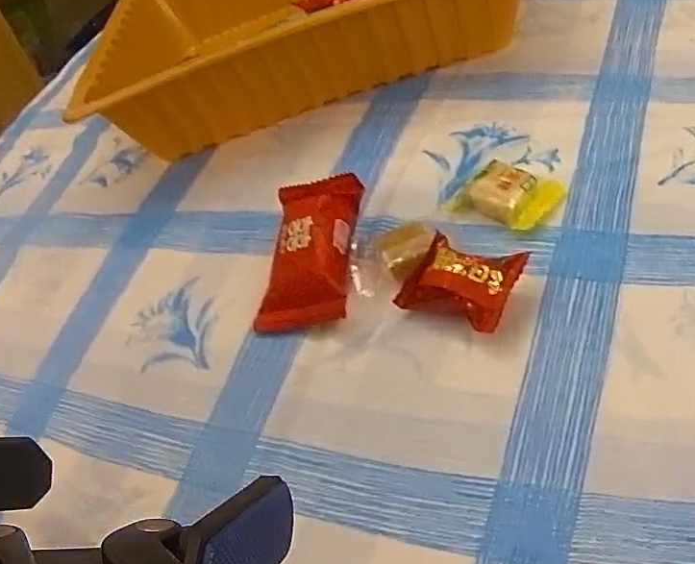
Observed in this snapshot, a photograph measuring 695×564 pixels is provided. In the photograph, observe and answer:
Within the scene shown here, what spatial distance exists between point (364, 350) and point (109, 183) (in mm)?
239

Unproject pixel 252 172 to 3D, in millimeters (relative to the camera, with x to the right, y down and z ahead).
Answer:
(-52, -58, 383)

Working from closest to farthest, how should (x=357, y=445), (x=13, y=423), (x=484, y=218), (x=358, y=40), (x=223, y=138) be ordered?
(x=357, y=445)
(x=484, y=218)
(x=13, y=423)
(x=358, y=40)
(x=223, y=138)

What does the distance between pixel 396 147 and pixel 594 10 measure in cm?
15.5

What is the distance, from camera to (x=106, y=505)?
27.2cm

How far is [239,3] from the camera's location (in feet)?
1.678

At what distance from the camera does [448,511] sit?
0.726 feet

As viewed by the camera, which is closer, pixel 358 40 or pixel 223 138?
pixel 358 40

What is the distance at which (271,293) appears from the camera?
297 millimetres

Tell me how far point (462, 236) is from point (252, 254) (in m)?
0.101

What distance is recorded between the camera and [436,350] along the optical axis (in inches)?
10.42

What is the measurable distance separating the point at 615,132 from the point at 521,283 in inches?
3.82

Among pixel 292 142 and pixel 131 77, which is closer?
pixel 292 142

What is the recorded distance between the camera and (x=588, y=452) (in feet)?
0.711

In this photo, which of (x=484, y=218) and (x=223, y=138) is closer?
(x=484, y=218)

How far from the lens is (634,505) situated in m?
0.199

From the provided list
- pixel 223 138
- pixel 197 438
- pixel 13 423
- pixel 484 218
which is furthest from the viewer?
pixel 223 138

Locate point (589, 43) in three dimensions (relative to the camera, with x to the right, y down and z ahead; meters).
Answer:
(0.128, -0.133, 0.364)

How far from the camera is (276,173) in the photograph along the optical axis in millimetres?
373

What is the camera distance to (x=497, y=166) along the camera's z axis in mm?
303

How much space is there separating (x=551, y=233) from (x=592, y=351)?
0.060m

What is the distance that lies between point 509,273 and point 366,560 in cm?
11.4

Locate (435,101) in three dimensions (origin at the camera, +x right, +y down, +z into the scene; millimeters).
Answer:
(44, -95, 368)
